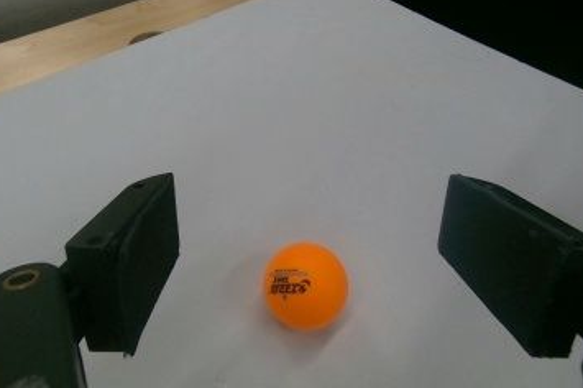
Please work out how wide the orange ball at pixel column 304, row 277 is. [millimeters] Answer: 38 mm wide.
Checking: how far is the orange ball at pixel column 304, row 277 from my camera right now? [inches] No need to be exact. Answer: The depth is 6 in.
